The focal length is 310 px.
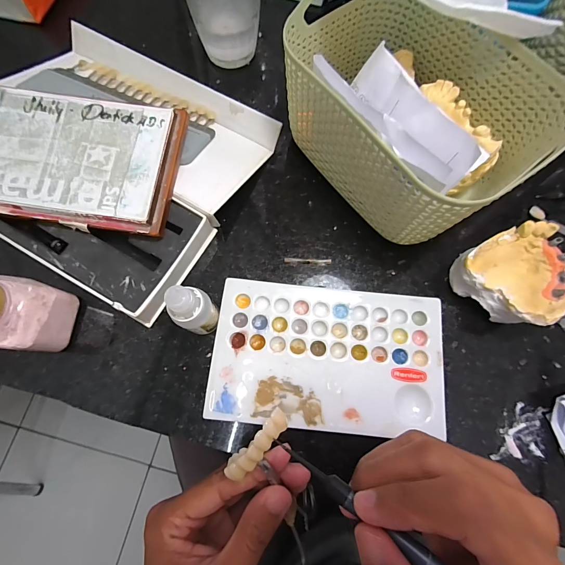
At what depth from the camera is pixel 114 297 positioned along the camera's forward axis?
0.670 ft

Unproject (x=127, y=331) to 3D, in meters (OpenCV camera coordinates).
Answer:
(-0.110, 0.035, 0.220)

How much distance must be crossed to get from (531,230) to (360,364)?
14.2 cm

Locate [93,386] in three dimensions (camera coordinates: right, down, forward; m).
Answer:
(-0.129, 0.071, 0.211)

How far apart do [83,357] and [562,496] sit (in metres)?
0.33

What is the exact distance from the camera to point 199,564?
0.17 meters

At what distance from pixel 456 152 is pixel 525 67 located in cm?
7.5

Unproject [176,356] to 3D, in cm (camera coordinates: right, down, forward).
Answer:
(-7.4, 5.2, 21.7)

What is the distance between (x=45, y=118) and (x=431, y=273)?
0.30 m

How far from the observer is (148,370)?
214mm

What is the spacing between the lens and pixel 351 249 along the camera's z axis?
24.0 centimetres

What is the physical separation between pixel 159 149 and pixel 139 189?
3.2 cm

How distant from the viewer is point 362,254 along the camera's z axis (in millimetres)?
238

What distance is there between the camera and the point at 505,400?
211mm

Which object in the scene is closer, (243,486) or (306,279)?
(243,486)

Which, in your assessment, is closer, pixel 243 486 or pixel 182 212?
pixel 243 486

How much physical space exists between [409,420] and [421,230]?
0.400 ft

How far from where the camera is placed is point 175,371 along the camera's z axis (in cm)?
21.4

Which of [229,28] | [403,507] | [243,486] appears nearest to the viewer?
[403,507]

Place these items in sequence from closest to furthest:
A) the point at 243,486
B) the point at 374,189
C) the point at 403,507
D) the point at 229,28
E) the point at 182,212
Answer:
the point at 403,507 → the point at 243,486 → the point at 374,189 → the point at 182,212 → the point at 229,28

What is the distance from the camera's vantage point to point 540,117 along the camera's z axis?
0.20 m

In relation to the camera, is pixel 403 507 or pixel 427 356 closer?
pixel 403 507

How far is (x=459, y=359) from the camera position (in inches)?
8.61
